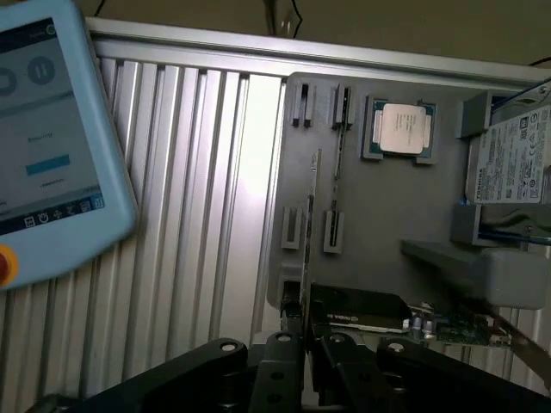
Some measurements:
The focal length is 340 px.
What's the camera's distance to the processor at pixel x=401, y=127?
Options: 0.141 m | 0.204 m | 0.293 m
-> 0.293 m
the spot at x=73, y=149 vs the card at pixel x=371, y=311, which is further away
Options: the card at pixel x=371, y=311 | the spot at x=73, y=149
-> the spot at x=73, y=149
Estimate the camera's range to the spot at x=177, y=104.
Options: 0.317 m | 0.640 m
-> 0.317 m
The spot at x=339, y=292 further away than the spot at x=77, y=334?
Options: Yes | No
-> No
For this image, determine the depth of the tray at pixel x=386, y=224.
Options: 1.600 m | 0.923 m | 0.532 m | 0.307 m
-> 0.307 m
